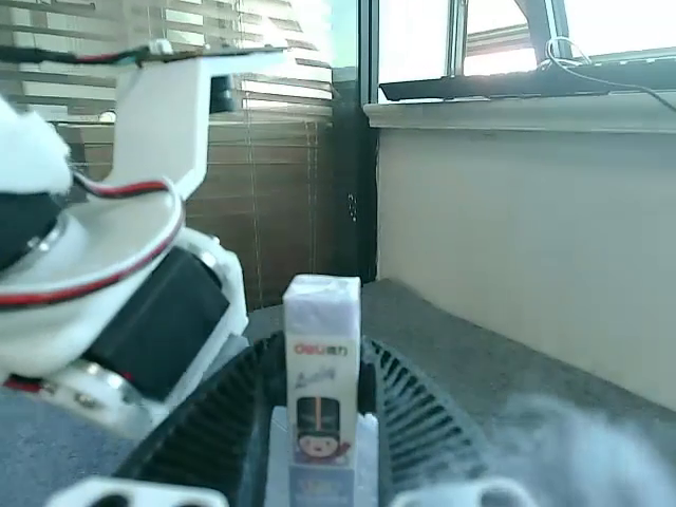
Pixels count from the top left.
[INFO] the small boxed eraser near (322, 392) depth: 114 mm
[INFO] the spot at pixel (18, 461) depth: 369 mm
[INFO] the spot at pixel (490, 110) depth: 503 mm
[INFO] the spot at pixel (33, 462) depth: 369 mm
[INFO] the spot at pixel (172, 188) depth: 110 mm
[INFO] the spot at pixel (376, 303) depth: 677 mm
